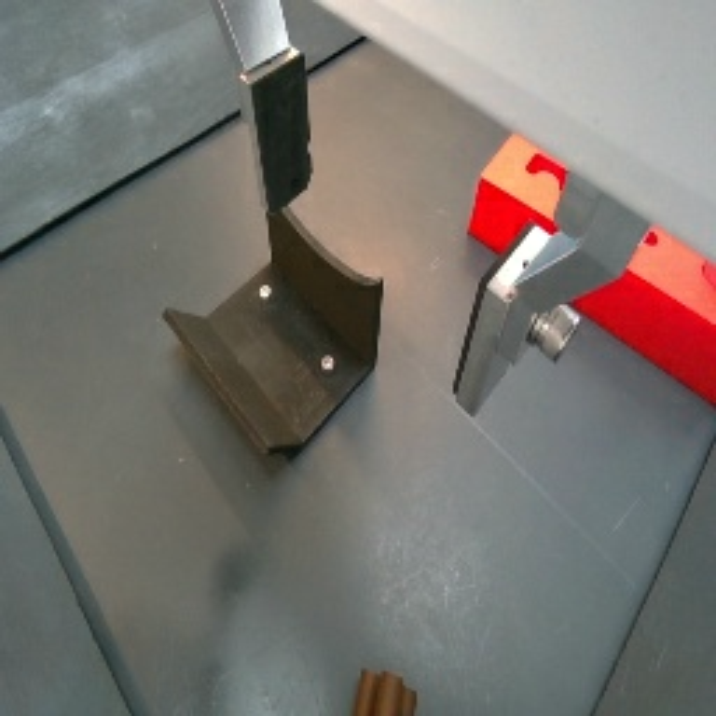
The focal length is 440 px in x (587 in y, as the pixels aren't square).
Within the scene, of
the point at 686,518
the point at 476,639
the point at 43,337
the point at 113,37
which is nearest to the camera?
the point at 476,639

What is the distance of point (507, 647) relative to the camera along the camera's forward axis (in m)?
0.257

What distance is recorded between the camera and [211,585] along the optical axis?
0.269 meters

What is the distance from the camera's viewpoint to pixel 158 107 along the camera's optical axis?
1.453 feet

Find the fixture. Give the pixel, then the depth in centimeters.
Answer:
(281, 351), 34.0 centimeters

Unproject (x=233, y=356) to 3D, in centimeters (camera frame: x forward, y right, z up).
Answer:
(33.5, -8.9, 0.1)

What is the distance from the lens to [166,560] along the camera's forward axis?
27.5 centimetres

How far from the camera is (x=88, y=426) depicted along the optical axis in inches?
12.42

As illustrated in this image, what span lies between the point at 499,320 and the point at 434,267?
29.3 cm

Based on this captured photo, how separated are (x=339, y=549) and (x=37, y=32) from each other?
17.12 inches

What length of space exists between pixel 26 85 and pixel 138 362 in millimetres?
230

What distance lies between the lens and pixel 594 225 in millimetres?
86

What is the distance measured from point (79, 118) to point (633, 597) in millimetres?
536

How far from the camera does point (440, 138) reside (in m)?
0.481

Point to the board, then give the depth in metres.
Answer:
[669,317], 0.326 metres

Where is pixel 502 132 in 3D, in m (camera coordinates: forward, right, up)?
(0.489, 0.172, 0.191)

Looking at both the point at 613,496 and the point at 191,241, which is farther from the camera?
the point at 191,241

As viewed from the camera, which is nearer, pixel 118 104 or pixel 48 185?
pixel 48 185

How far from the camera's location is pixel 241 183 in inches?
17.33
